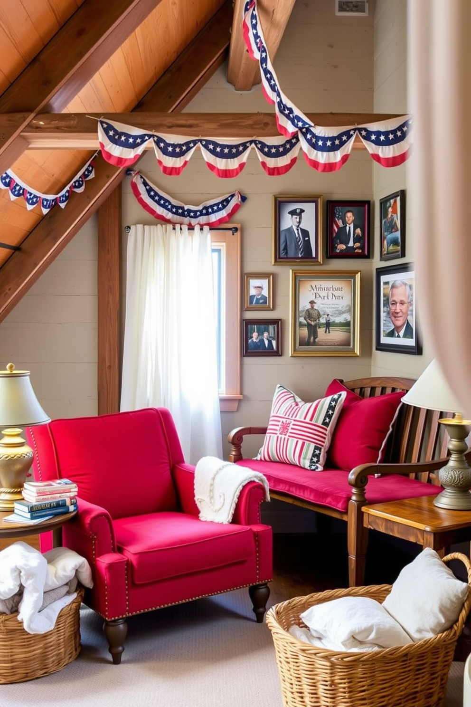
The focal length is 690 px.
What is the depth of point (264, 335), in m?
4.68
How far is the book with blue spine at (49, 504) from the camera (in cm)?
285.4
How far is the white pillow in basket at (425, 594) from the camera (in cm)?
234.2
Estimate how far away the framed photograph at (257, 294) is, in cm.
467.2
